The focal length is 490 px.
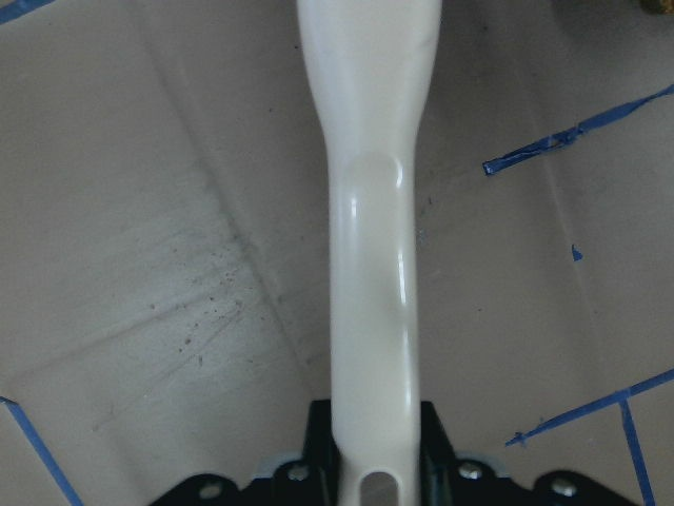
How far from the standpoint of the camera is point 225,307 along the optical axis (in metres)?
0.400

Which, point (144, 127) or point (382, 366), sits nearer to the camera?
point (382, 366)

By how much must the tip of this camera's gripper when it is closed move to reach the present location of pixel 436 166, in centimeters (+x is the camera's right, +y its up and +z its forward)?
(6.3, 12.7, 22.3)

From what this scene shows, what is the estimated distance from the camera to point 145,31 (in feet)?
1.148

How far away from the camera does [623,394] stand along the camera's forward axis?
43.8 cm

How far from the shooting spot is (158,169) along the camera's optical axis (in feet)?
1.219

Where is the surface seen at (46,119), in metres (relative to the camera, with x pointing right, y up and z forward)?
(-0.217, 0.100, 0.361)

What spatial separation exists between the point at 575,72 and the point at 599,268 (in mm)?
160

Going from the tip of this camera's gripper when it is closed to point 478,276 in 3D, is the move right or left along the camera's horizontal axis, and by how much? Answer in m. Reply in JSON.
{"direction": "right", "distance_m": 0.103}

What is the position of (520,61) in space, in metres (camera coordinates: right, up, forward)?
(0.137, 0.146, 0.369)

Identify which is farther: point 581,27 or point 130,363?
point 130,363

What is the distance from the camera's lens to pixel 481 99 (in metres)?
0.374

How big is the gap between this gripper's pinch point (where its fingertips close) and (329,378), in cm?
26.4

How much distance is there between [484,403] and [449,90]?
0.877 ft

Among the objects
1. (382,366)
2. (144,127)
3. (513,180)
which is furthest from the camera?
(513,180)

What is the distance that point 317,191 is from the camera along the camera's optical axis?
383 millimetres

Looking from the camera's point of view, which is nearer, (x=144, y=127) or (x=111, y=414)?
(x=144, y=127)

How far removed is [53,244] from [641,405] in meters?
0.522

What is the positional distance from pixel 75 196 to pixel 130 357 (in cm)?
13.7

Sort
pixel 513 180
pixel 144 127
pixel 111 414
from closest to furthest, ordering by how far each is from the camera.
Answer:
pixel 144 127 < pixel 513 180 < pixel 111 414

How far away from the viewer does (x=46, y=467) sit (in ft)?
1.393

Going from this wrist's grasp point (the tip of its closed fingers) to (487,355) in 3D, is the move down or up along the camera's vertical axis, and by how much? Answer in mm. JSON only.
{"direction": "down", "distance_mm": 29}

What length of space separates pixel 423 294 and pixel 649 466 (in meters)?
0.281

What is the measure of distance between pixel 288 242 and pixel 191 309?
0.097 metres

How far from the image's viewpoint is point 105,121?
1.190ft

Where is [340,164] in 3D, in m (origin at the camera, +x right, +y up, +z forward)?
(0.000, 0.022, 0.120)

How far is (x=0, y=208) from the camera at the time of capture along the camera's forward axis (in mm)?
374
